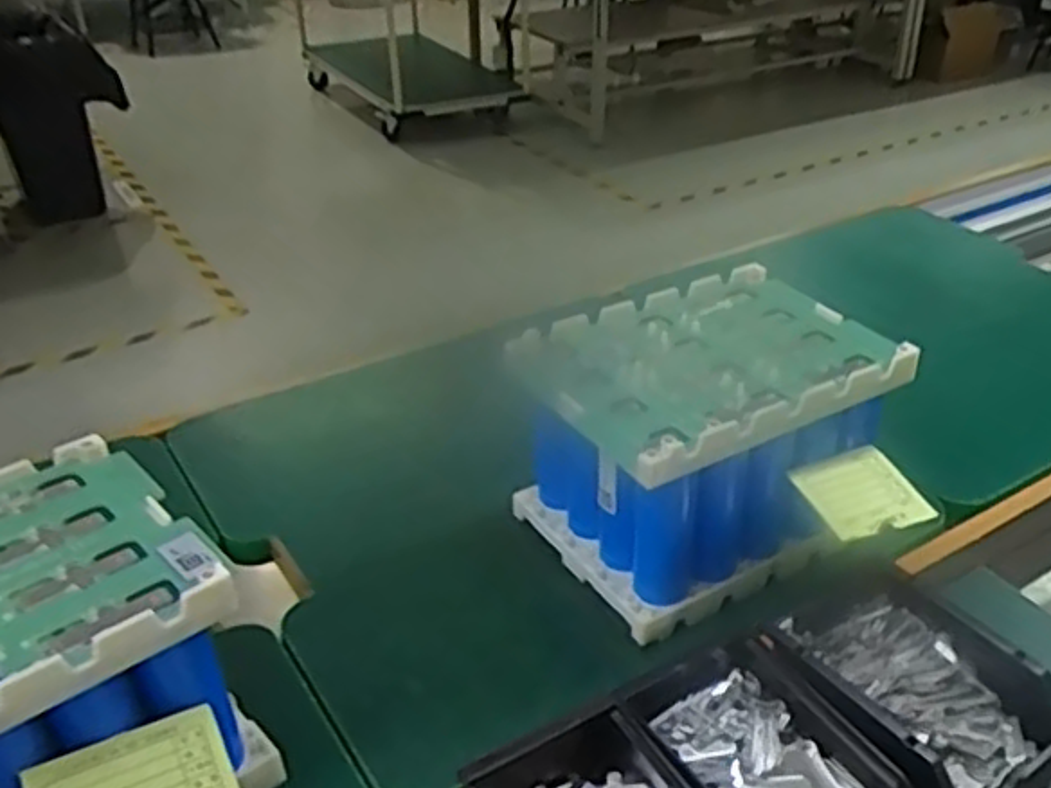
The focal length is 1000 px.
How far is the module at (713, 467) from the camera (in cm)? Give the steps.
Edge pixels: (504, 364), (919, 364)
Real span ≈ 31.2 cm
Span in pixels = 919 − 504 = 415 px
Distance from the camera = focal length × real span ÷ span in pixels = 1000 × 31.2 ÷ 415 = 75.2 cm
